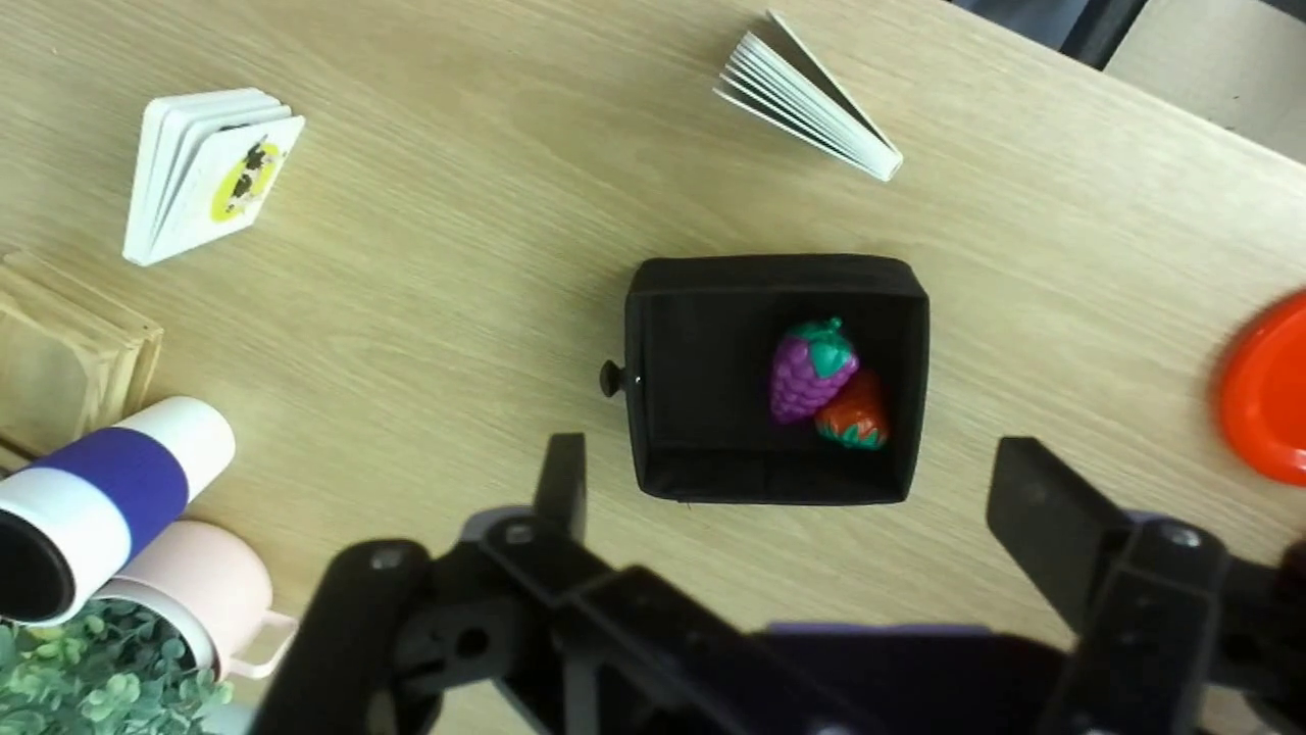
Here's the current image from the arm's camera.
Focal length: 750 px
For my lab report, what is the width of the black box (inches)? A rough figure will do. About 8in
